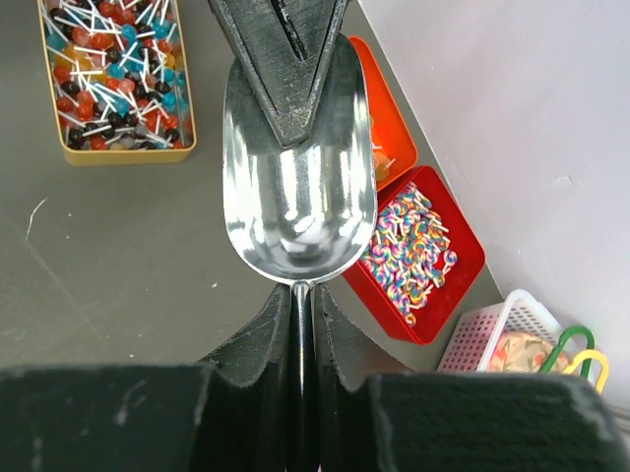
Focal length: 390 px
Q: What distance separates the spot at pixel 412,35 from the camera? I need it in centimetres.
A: 53.4 cm
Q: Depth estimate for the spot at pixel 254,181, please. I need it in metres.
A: 0.146 m
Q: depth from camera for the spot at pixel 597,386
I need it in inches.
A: 22.0 in
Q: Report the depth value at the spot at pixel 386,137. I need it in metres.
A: 0.544 m
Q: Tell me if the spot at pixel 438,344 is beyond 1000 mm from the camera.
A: nope
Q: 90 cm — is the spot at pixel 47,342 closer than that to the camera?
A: yep
